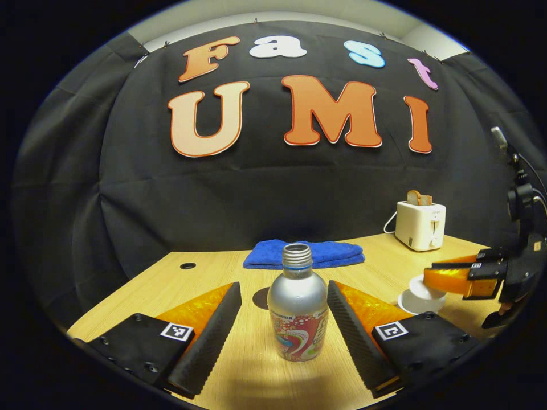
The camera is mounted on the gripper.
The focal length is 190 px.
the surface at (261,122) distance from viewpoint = 51.7cm
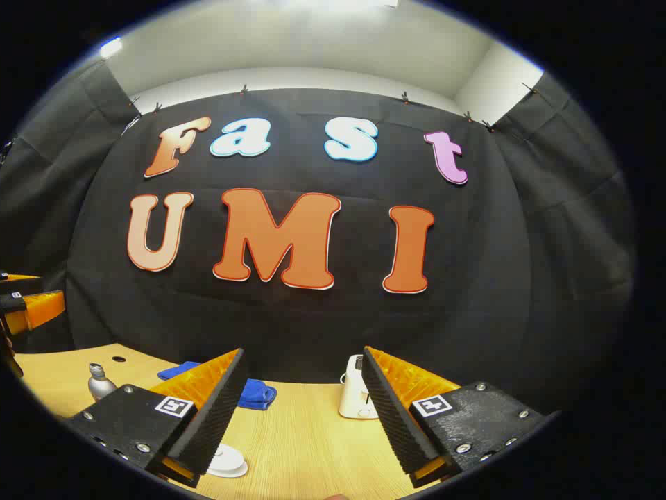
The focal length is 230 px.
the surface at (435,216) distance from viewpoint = 67.7cm
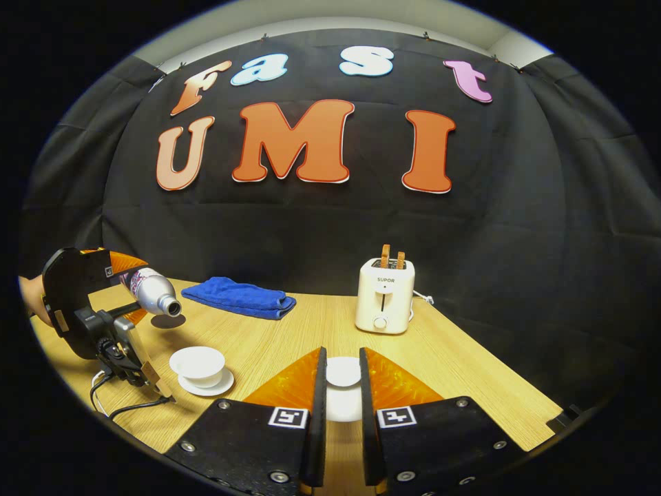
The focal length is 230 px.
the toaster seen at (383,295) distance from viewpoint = 43.7cm
